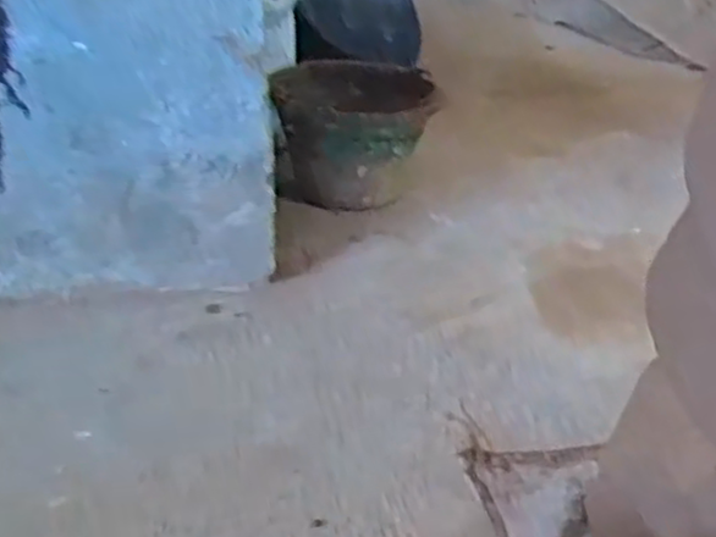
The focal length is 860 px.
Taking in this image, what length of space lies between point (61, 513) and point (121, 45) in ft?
1.52

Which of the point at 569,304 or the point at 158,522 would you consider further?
the point at 569,304

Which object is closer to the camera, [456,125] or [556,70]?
[456,125]

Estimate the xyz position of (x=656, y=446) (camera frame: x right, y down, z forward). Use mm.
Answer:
(227, 135, 645)

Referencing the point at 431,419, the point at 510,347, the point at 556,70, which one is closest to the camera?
the point at 431,419

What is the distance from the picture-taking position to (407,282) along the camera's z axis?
1084 millimetres

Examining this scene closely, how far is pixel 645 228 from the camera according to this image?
1220 millimetres

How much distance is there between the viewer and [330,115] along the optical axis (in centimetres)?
111.0

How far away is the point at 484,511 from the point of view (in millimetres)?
740

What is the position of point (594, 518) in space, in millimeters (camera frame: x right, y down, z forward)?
(200, 212, 721)

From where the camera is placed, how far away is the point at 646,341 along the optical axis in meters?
0.98

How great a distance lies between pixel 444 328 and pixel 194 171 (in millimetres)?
334

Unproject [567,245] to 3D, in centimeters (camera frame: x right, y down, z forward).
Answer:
(29.1, -3.1, 117.9)

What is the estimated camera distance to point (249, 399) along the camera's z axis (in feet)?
2.91

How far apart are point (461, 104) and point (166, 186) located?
86.3 centimetres

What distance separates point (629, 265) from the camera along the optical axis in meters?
1.15

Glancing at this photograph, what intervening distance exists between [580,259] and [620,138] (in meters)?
0.51

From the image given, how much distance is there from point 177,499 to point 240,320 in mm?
280

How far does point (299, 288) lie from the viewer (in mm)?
1046

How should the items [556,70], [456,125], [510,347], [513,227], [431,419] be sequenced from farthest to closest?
1. [556,70]
2. [456,125]
3. [513,227]
4. [510,347]
5. [431,419]

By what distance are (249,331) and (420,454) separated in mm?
263

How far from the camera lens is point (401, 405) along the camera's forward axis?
879mm

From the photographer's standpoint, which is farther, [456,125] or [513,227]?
[456,125]
